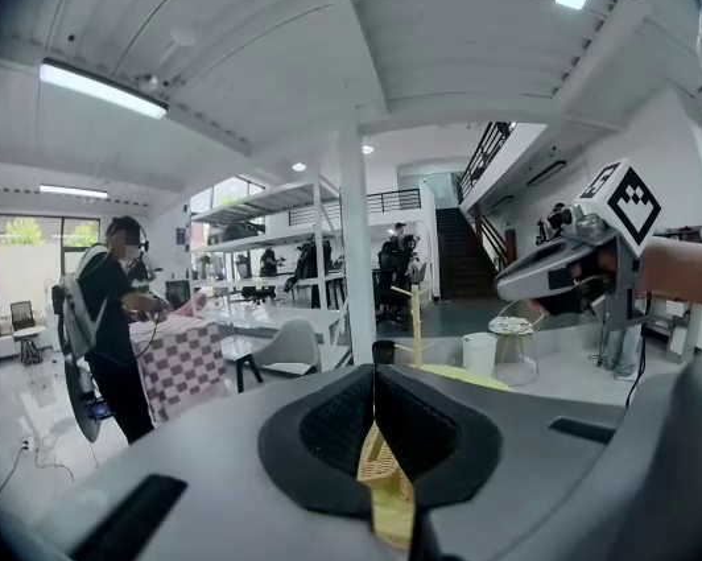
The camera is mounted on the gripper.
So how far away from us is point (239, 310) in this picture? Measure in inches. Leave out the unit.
94.6
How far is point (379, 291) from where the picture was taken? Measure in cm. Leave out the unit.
237.1
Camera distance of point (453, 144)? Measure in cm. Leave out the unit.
551.5
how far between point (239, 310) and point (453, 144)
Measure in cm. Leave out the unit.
779.4
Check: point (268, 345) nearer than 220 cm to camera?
yes
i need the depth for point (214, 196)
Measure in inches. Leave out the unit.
221.6
